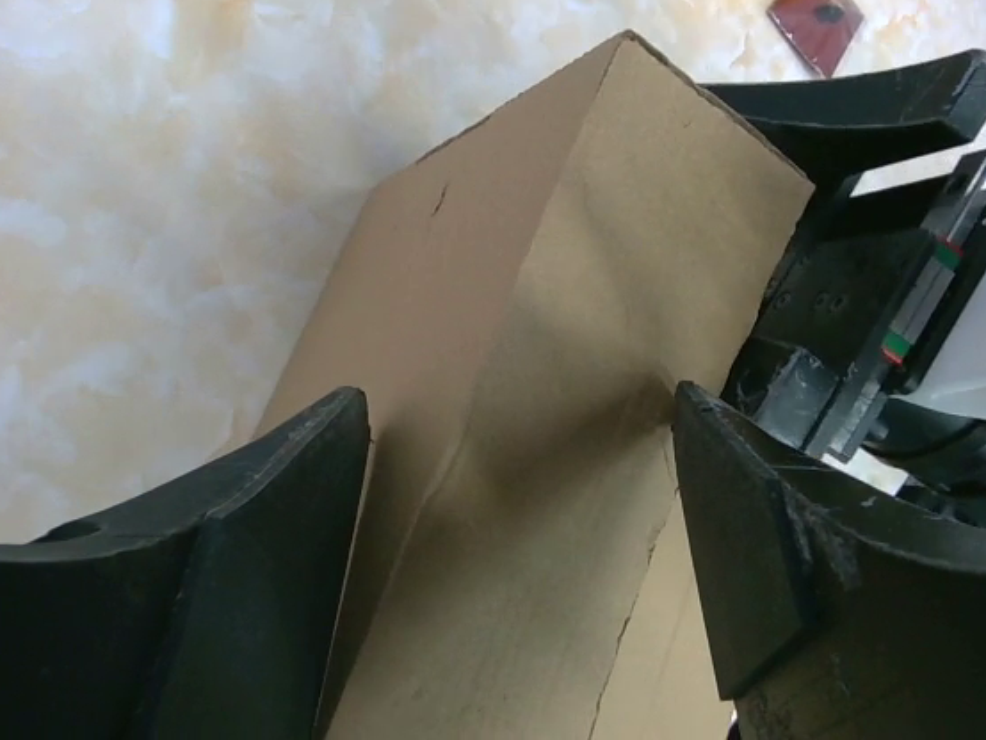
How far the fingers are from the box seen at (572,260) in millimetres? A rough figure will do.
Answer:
33 mm, roughly.
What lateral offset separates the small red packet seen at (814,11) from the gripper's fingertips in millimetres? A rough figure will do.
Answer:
Best guess: 188 mm right.
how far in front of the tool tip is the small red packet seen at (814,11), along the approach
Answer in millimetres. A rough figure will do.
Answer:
Looks like 351 mm.
